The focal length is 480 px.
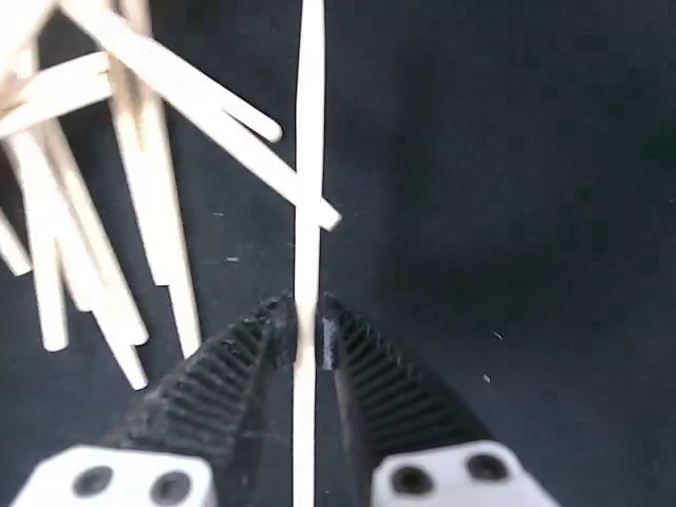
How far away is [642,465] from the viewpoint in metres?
0.18

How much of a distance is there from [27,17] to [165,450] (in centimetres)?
12.7

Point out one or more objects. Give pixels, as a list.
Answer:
- single wooden chopstick [308, 158]

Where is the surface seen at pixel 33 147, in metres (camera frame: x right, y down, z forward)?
(-0.089, -0.030, 0.144)

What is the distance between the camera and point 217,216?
6.05 inches

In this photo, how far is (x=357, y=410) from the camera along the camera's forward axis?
9.3 centimetres

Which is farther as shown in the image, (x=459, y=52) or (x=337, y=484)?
(x=337, y=484)

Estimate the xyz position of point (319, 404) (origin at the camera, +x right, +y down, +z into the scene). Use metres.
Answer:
(-0.004, 0.057, 0.173)

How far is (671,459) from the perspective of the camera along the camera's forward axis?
183 mm

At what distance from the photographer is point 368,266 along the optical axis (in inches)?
6.31

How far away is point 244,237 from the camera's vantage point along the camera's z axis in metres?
0.16

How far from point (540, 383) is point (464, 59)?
0.12 m

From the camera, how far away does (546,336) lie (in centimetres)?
16.9

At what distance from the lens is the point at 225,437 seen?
8.5cm

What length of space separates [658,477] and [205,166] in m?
0.20

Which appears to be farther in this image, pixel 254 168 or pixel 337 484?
pixel 337 484

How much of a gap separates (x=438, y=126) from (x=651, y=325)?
0.10 m
